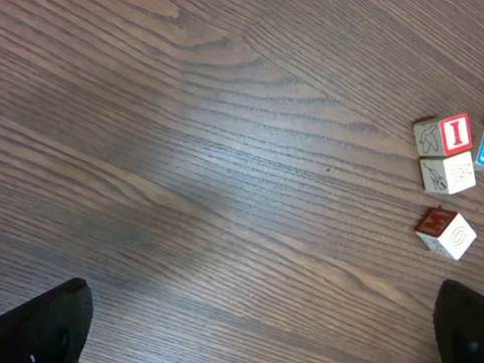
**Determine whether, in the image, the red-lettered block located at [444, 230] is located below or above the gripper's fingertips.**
In the image, the red-lettered block located at [444, 230] is above the gripper's fingertips.

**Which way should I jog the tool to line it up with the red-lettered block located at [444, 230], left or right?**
Should be right.

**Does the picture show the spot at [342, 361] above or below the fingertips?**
The spot at [342, 361] appears below the fingertips in the picture.

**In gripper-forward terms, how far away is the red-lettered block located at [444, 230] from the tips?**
Approximately 15.9 cm.

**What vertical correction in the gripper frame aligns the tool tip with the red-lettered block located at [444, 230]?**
Move the gripper 8.5 cm down.

